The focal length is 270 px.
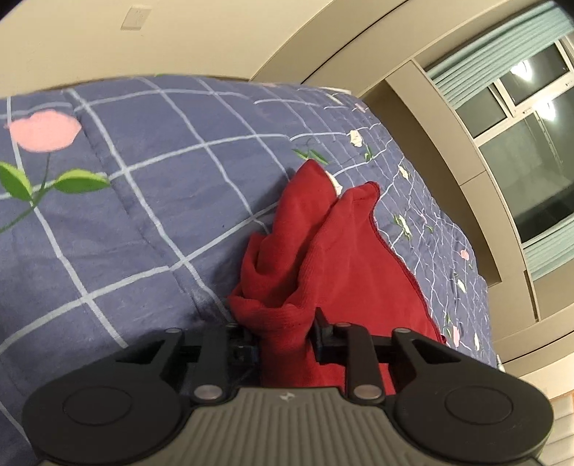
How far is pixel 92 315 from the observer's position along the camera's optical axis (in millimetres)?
88

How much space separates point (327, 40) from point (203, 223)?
1.491 meters

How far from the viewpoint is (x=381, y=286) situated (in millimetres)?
231

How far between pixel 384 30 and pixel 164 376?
61.24 inches

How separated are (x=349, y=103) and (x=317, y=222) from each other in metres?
0.601

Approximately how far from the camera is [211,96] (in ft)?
0.747

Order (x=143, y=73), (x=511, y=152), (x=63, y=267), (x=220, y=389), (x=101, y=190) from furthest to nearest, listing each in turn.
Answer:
(x=511, y=152) > (x=143, y=73) > (x=101, y=190) > (x=63, y=267) > (x=220, y=389)

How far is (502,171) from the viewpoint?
1547 millimetres

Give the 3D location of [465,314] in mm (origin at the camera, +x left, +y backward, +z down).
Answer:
(-440, -544, 194)

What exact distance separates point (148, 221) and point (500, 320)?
1973 millimetres

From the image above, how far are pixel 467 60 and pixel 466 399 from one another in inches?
76.82

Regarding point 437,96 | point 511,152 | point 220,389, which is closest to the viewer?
point 220,389

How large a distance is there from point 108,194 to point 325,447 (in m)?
0.141

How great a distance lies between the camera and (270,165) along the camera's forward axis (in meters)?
0.233

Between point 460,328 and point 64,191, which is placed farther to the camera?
point 460,328

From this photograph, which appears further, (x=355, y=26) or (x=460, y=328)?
(x=355, y=26)

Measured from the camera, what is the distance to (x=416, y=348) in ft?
0.273

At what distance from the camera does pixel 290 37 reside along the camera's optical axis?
4.149 ft

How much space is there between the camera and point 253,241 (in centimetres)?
16.2

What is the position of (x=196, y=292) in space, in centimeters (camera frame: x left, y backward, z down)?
(4.6, -13.1, 3.0)

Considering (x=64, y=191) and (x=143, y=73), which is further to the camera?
(x=143, y=73)

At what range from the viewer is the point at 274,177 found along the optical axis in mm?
229

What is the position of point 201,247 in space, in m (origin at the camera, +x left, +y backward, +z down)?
(0.048, -0.146, 0.008)
